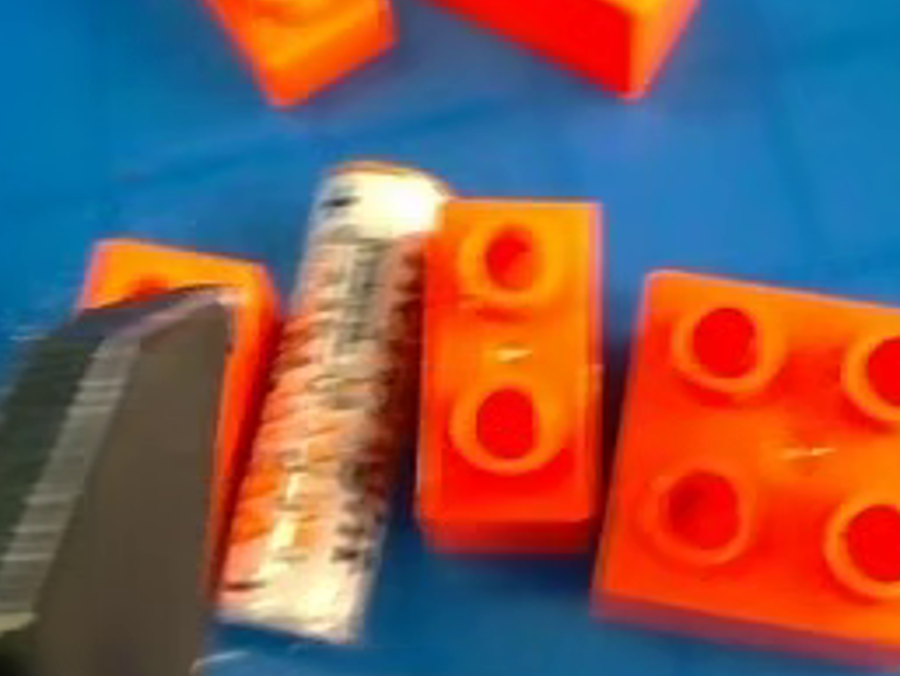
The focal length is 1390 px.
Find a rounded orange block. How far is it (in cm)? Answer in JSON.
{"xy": [793, 481], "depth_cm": 12.1}
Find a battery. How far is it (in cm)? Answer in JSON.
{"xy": [309, 516], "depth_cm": 12.8}
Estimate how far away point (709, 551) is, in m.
0.12
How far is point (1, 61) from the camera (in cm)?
15.7
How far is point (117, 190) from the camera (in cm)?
15.1
